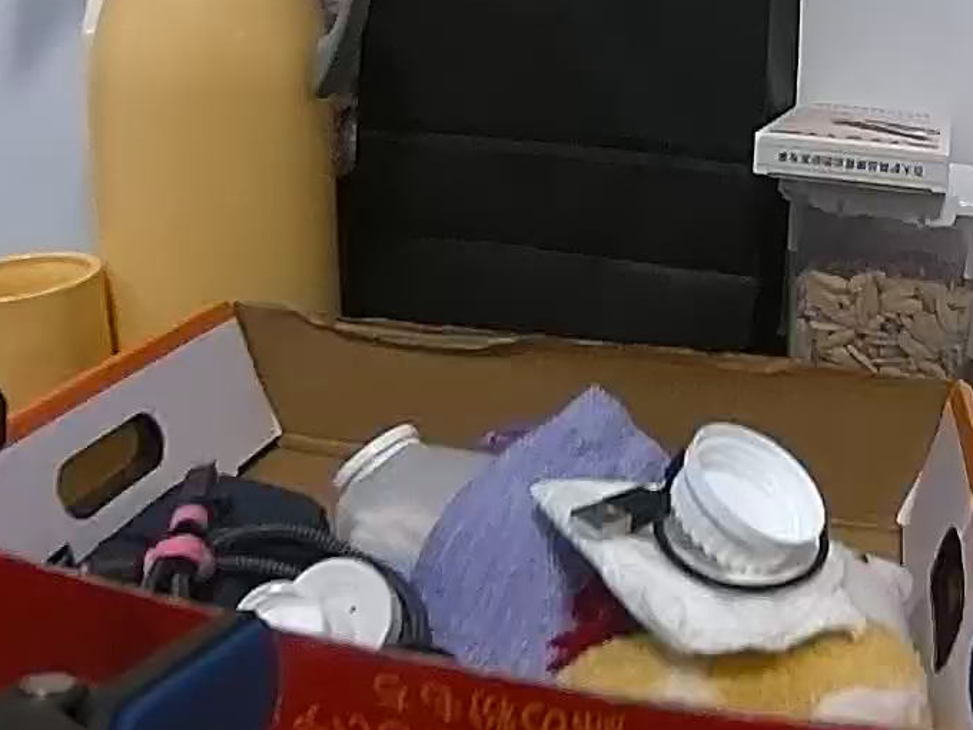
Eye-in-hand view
**How far should the jaws open to grab the white bottle cap near (749, 510), in m?**
About 0.041 metres

**What's the as-the-crow-flies distance from the white bottle cap near (749, 510) to the purple cloth near (494, 574), in m?**
About 0.103 metres

